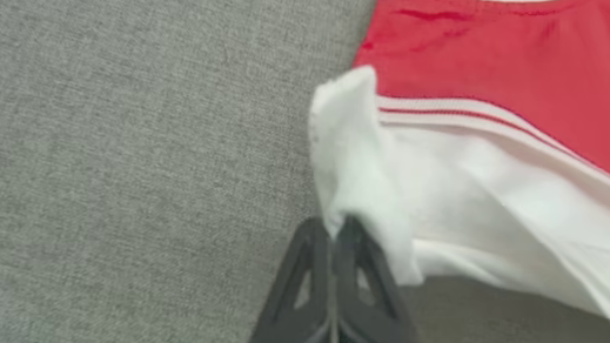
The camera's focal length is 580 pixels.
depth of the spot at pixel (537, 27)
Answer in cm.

22.2 cm

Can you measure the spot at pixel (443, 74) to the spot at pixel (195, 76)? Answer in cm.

8.5 cm

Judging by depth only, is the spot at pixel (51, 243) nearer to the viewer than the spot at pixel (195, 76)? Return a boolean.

true

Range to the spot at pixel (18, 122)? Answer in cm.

16.9 cm

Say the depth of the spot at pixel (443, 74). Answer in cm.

20.2 cm

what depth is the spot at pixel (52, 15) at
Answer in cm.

18.4 cm

